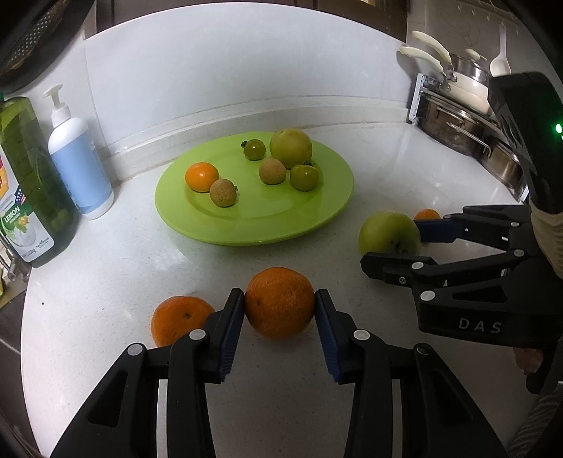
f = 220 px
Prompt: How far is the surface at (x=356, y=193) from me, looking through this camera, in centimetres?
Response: 23

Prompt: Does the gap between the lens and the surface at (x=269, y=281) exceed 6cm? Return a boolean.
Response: True

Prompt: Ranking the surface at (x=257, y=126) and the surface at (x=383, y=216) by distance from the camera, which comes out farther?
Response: surface at (x=257, y=126)

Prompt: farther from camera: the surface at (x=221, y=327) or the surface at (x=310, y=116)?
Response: surface at (x=310, y=116)

